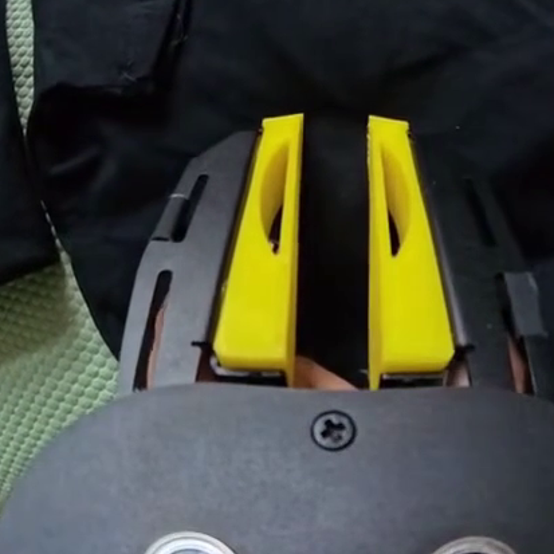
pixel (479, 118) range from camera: 155 millimetres
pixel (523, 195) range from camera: 158 millimetres
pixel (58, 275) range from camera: 202 millimetres
